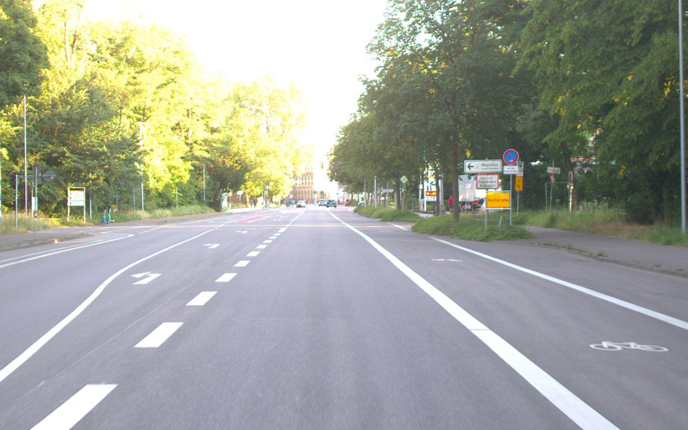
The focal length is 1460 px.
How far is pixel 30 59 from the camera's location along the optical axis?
6383 centimetres

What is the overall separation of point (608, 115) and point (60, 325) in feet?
138

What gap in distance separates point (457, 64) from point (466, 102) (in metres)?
2.10

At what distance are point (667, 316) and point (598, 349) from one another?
189 inches

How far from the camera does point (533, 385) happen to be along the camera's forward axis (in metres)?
11.8

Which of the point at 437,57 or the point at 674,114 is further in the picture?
the point at 437,57

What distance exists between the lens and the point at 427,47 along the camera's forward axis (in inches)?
2513

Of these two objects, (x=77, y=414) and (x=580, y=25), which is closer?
(x=77, y=414)

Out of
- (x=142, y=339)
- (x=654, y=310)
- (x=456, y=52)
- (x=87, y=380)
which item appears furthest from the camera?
(x=456, y=52)

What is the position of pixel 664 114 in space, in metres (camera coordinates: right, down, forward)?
(11.23, -3.50, 51.24)

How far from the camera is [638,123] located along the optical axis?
1952 inches

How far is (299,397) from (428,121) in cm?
4929

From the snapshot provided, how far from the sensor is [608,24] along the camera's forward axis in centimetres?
5284

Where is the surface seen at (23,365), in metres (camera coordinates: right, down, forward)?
(-2.90, 1.35, 13.15)

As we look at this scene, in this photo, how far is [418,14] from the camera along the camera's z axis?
61.7 metres

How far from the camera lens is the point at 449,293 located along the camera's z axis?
22609mm

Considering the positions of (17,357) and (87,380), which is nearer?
(87,380)

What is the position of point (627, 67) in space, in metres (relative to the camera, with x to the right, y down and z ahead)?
(9.99, -5.17, 51.49)

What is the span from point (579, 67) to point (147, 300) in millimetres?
32766

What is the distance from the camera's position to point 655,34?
185 feet

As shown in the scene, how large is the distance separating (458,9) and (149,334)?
154 feet

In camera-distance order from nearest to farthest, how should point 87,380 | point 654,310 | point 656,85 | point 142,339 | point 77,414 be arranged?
point 77,414 < point 87,380 < point 142,339 < point 654,310 < point 656,85

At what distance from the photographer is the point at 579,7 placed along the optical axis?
53.9 meters
